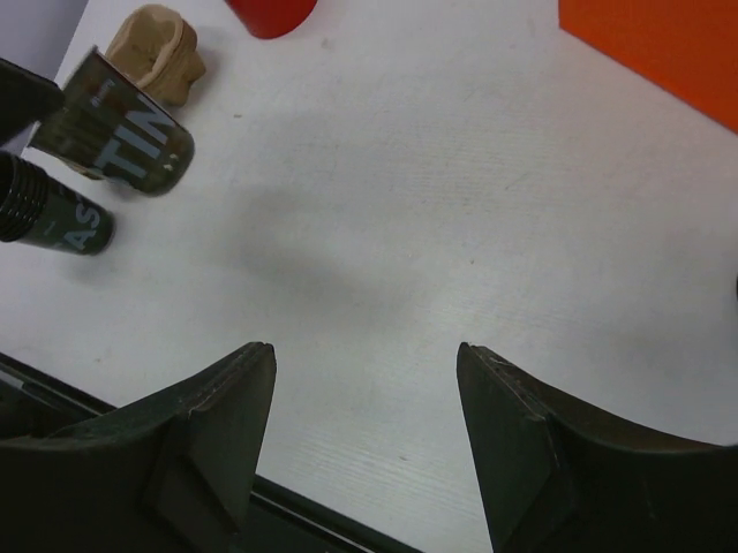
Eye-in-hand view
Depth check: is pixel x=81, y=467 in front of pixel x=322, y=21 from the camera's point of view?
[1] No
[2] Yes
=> 2
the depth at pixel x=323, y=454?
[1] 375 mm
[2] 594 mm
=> 1
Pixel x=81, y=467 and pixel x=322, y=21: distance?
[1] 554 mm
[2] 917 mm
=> 1
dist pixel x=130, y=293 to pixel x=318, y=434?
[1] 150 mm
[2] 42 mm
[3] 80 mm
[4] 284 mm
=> 4
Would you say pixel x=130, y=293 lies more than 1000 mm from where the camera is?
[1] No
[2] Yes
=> 1
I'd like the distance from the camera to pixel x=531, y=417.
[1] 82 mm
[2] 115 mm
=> 1
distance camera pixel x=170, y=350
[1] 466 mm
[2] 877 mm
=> 1
